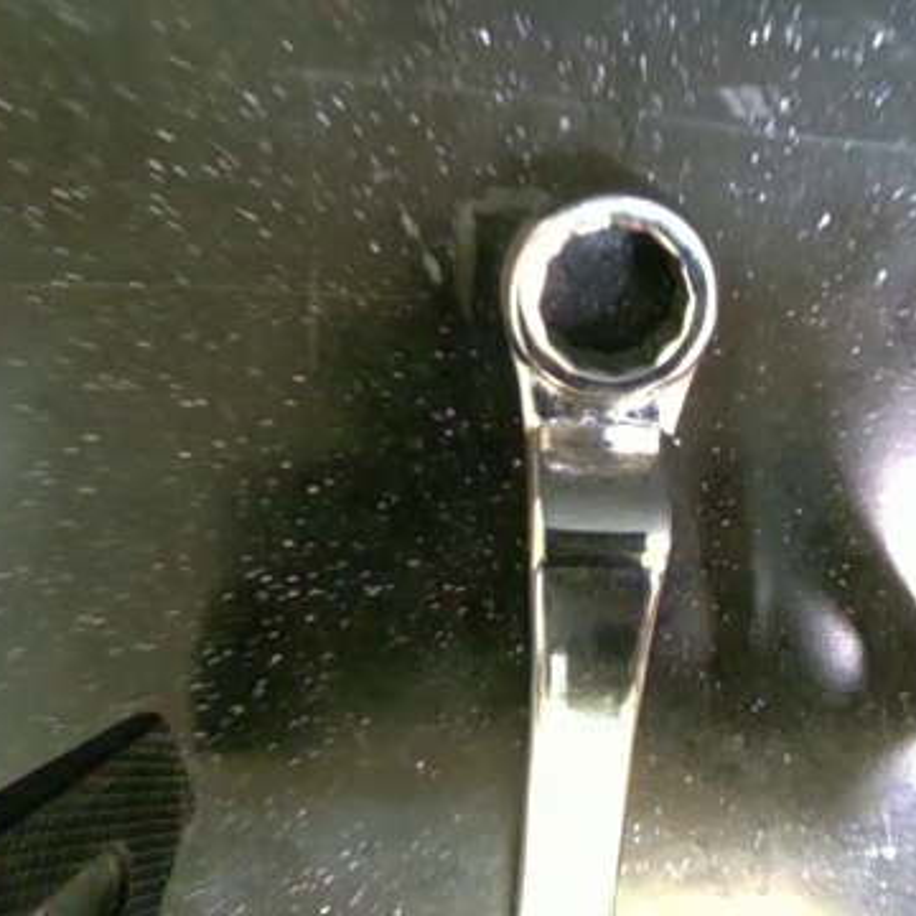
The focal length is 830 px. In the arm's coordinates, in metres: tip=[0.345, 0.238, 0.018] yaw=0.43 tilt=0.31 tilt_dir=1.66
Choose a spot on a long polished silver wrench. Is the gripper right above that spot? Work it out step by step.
Long polished silver wrench: at (596, 410)
Going straight down, the gripper lands at: (560, 753)
Gap right in the image ≈ 0.004 m
Gap up in the image ≈ 0.041 m
Image right, in the arm's axes = (cos(yaw), sin(yaw)) = (cos(0.43), sin(0.43)) = (0.909, 0.417)
Image up, in the arm's axes = (-sin(yaw), cos(yaw)) = (-0.417, 0.909)
Move = gap right · image right + gap up · image up = 0.004 · (0.909, 0.417) + 0.041 · (-0.417, 0.909) = (-0.013, 0.039) m
New position = tip + move = (0.345, 0.238) + (-0.013, 0.039) = (0.332, 0.277) m
Length of the move = √((-0.013)² + 0.039²) = 0.041 m
Lined up (within 0.02 m)? 0.041 ≥ 0.02, so no
